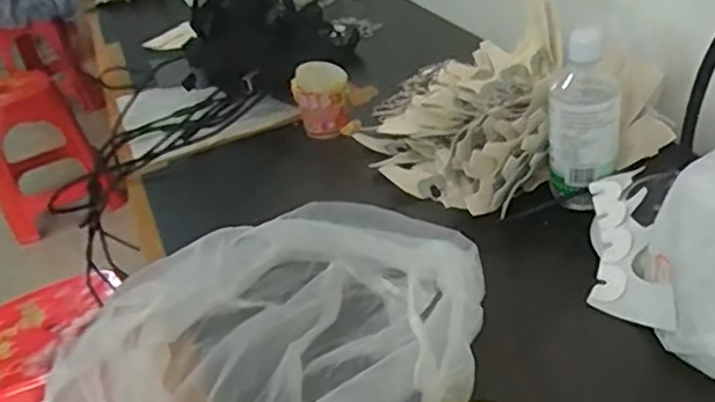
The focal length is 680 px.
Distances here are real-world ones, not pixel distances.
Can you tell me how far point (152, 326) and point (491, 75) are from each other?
0.446 metres

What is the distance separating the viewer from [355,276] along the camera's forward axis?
614mm

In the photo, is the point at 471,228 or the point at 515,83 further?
the point at 515,83

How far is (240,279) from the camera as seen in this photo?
2.128 feet

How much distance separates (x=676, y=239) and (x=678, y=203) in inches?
1.26

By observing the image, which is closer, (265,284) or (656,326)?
(656,326)

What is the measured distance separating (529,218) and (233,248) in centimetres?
28.2

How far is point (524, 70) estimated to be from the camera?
76.8 centimetres

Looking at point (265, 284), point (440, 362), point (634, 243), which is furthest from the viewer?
point (265, 284)

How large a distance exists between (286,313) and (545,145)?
1.030ft

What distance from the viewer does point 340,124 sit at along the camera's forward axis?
0.903 meters

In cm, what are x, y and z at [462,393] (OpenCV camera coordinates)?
(7.8, 14.3, 49.3)

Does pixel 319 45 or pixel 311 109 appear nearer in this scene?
pixel 311 109

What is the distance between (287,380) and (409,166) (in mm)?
343

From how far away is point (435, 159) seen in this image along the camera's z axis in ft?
2.542

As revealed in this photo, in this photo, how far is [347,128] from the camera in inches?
35.46

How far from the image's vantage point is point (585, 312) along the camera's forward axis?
0.565 m

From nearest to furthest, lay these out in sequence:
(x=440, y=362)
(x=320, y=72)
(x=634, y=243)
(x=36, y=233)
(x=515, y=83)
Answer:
(x=440, y=362), (x=634, y=243), (x=515, y=83), (x=320, y=72), (x=36, y=233)

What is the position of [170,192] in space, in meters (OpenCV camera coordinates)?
(-0.251, -0.010, 0.975)

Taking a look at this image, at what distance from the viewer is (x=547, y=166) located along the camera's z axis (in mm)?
709

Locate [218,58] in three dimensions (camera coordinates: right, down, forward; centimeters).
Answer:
(-21.0, -21.8, 110.0)

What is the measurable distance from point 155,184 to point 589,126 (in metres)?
0.597

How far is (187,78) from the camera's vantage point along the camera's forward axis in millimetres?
1098
